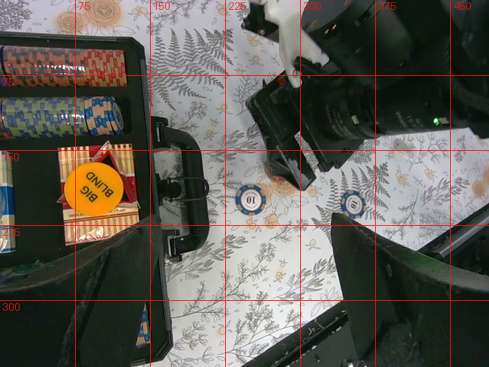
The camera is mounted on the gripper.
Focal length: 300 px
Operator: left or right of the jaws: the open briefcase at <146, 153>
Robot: left
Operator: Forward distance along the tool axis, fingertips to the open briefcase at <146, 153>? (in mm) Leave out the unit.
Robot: 142
